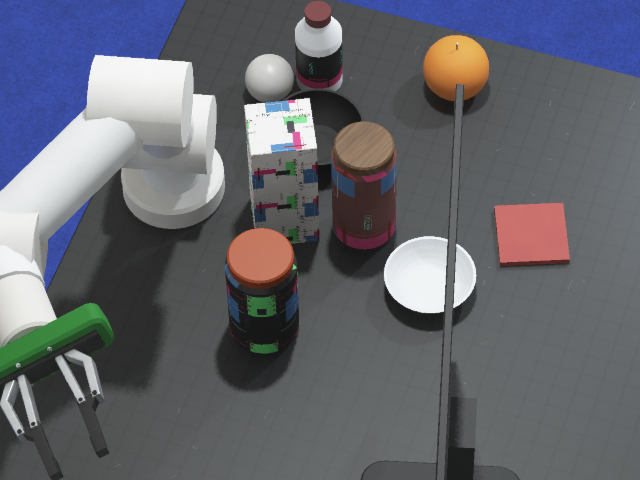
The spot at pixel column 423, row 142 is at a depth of 3.02 meters.
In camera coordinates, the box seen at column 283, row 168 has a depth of 2.83 meters.
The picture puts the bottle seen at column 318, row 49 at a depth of 2.99 meters.
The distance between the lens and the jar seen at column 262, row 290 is 2.76 meters.
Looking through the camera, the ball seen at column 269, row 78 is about 3.02 meters away.
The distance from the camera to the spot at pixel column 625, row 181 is 2.99 meters.
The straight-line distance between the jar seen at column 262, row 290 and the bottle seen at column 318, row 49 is 0.36 meters.
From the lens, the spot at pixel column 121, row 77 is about 2.64 meters away.
